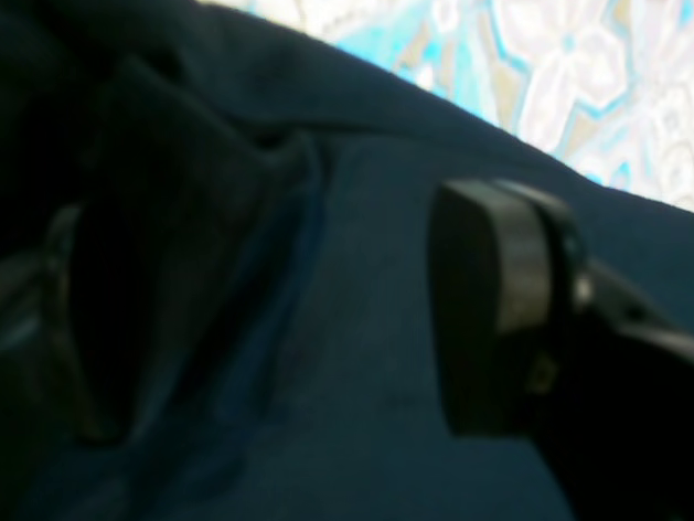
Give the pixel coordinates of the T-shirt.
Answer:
[312,431]

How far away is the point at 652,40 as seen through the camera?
0.841 ft

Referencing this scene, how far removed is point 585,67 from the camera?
23.5 centimetres

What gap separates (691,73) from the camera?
27.8 centimetres

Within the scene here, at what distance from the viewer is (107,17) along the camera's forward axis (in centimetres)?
11.1

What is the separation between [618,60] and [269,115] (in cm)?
17.1

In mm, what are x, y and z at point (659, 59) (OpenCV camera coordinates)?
(132, -86, 262)

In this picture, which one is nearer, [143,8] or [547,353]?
[547,353]

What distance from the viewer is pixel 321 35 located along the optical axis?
6.43 inches

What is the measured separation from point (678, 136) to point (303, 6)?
20.6 cm

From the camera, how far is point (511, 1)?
204mm

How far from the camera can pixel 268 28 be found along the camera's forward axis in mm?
147

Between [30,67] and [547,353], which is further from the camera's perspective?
[30,67]

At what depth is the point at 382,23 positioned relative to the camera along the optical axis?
0.577ft

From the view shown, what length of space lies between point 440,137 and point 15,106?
0.368 ft

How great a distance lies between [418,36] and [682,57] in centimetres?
15.4

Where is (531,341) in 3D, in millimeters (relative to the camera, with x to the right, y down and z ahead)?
(24, 11, 81)
